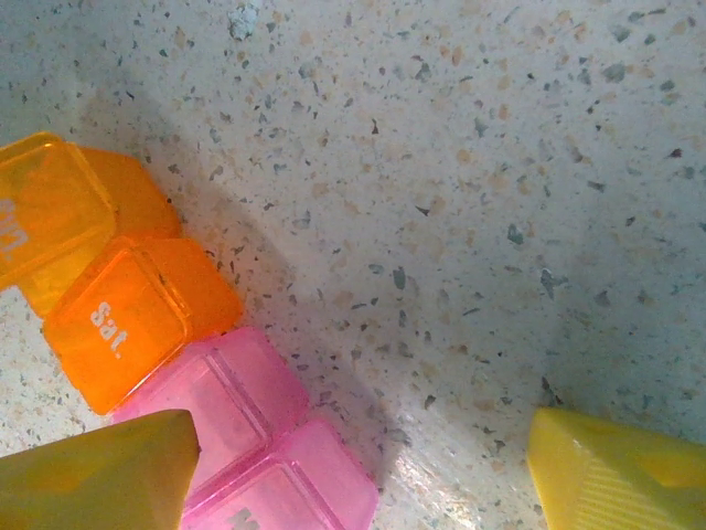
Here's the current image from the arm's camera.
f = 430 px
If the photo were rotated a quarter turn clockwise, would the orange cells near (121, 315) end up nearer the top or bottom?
Top.
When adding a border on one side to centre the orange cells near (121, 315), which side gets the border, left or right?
Left.
